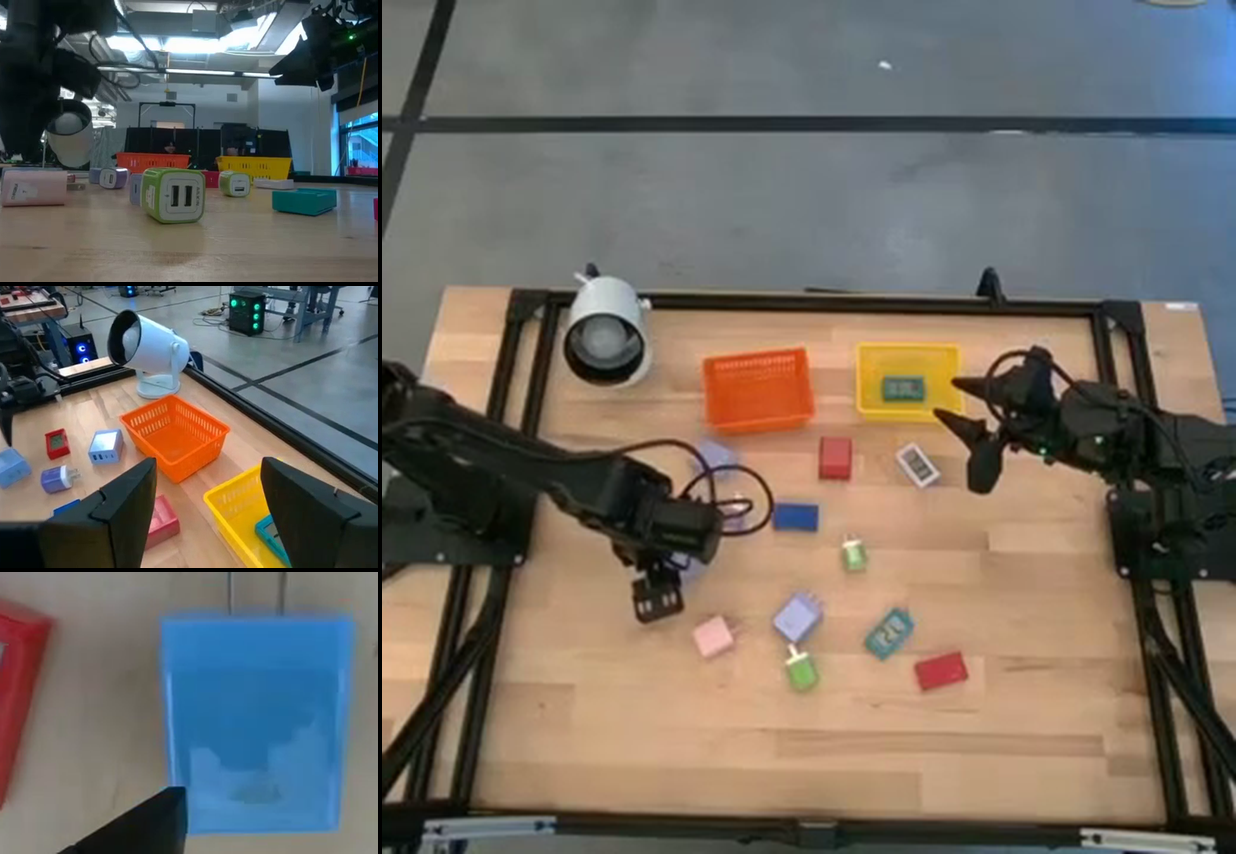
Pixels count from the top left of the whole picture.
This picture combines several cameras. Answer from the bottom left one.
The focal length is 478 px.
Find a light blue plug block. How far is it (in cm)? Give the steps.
Pixel: (256, 722)
Endpoints: (257, 616), (257, 832)
Apparent size = 832 - 616 = 216 px
Actual size: about 5.4 cm
Distance from the camera = focal length * actual size / apparent size = 478 * 5.4 / 216 = 12.0 cm
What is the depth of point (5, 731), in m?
0.125
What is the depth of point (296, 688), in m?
0.111
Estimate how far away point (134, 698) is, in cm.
13.9
